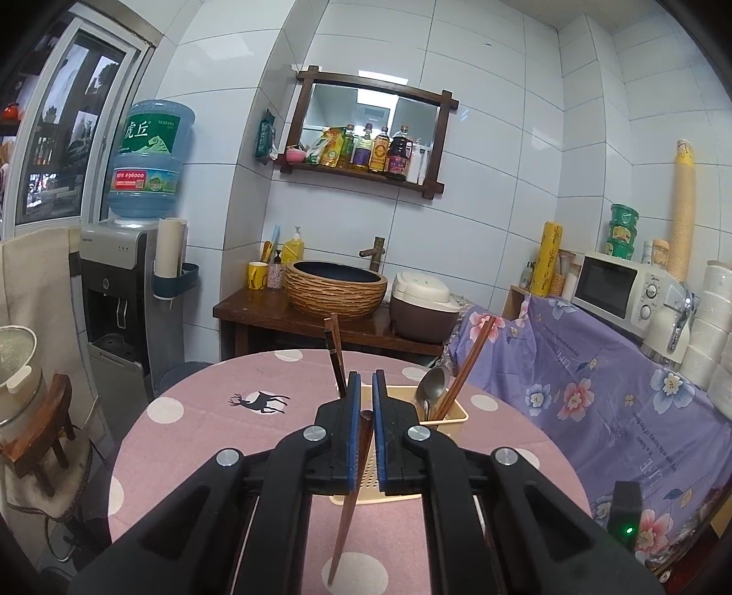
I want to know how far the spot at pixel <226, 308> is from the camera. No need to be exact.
Somewhere near 85 centimetres.
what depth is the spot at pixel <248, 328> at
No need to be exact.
It's about 89 centimetres away.
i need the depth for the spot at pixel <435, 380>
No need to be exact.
It's 32 centimetres away.
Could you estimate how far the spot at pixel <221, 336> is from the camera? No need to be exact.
94 centimetres or so.
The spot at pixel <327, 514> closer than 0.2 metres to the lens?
No.
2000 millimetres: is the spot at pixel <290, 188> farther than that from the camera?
No.
